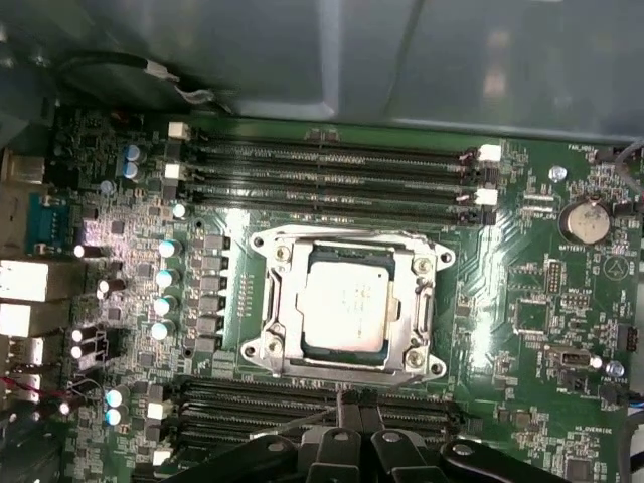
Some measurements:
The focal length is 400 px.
is the camera less than 14cm away from the cpu cover at (347, 245)
Write 1 for yes and 0 for no.
Answer: 0
Quick check: how far is the cpu cover at (347, 245) from the point at (105, 144)? Report lengths in centimetres. Roughly is fine. Just the number.
Answer: 14
Checking: how far is the point at (409, 343) from the point at (438, 185)? Report lengths in centimetres. Roughly is fine. Just the number.
Answer: 8
From the camera's point of view, is the point at (337, 255) or the point at (604, 18) farther away?
Answer: point at (337, 255)
Distance between the point at (337, 255) and the point at (623, 19) please
Report lengths in centimetres. Roughly is fine. Just the number.
Answer: 13
Find the depth of the point at (438, 185). Report lengths in centimetres. Roughly is fine. Just the number.
Answer: 20
